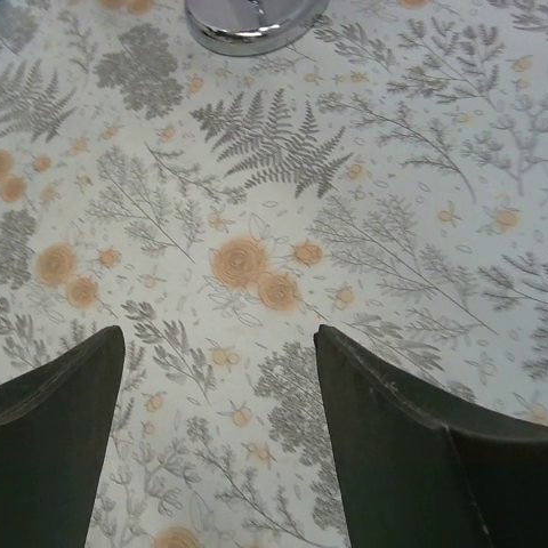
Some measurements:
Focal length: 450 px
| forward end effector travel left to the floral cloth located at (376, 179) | 0.21m |
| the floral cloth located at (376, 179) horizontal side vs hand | Right |
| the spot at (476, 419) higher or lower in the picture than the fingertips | Lower |
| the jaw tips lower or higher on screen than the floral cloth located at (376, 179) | Lower |
